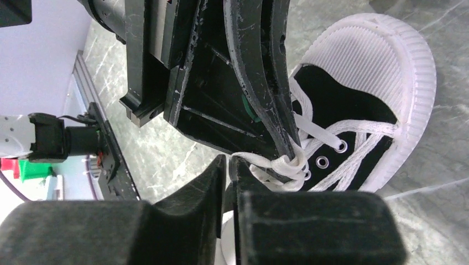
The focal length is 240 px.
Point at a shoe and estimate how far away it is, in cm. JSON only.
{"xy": [364, 77], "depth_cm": 14.8}
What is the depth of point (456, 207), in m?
0.15
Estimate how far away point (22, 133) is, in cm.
38.7
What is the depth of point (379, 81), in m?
0.14
